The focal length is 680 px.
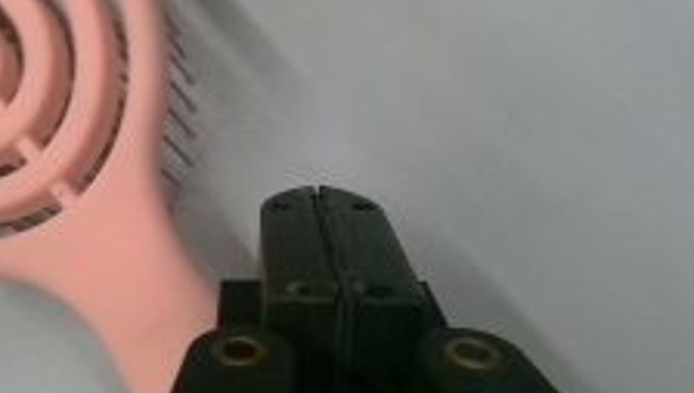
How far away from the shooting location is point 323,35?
14.8 centimetres

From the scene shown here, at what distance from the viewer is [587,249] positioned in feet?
0.441

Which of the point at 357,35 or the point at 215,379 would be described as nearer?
the point at 215,379

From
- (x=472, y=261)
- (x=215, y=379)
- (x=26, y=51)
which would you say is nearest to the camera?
(x=215, y=379)

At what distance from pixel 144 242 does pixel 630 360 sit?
0.288ft

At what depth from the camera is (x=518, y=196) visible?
13.7 centimetres

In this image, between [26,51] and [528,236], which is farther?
[528,236]

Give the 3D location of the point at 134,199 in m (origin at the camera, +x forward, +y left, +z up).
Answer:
(0.109, 0.035, -0.001)

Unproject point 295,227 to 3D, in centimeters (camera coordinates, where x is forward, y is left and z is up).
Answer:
(8.9, 0.7, -0.4)

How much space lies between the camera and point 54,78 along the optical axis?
0.109 meters

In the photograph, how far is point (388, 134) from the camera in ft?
0.462

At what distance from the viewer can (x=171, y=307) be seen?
0.090 m

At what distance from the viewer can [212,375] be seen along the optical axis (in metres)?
0.063

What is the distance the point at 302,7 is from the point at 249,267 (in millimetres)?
60

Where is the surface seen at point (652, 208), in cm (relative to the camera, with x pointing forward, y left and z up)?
(13.8, -5.7, -0.2)

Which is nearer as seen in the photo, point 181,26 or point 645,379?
point 645,379

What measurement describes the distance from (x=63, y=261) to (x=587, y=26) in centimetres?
11.8

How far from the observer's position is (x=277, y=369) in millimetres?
65

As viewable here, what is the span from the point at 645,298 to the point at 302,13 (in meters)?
0.089

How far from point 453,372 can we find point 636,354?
0.075 m

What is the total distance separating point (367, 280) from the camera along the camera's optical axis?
0.250ft

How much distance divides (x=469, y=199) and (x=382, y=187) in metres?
0.017

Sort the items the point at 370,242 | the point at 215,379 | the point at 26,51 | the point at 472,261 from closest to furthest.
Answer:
the point at 215,379 < the point at 370,242 < the point at 26,51 < the point at 472,261
